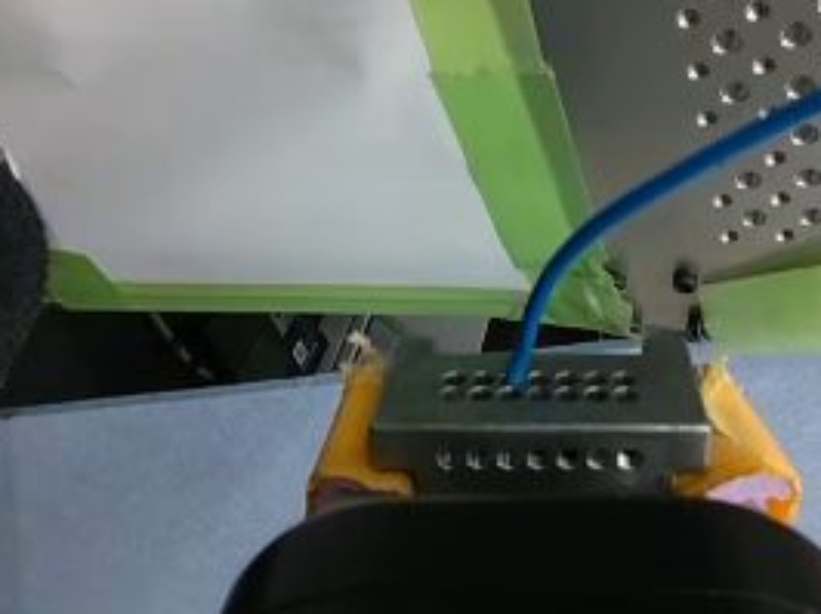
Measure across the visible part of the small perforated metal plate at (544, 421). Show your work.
Actual size ≈ 3.9 cm
Edges: (374, 419), (704, 415)
Apparent size = √((704 - 374)² + (419 - 415)²) = 330 px
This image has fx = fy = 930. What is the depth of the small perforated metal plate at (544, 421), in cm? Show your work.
Distance from the camera = focal length · actual size / apparent size = 930 · 3.9 / 330 = 11.0 cm
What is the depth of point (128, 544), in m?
0.56
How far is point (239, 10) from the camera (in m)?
0.33
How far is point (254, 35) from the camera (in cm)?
33.5
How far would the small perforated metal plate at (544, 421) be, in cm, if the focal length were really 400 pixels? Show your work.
Distance from the camera = focal length · actual size / apparent size = 400 · 3.9 / 330 = 4.7 cm
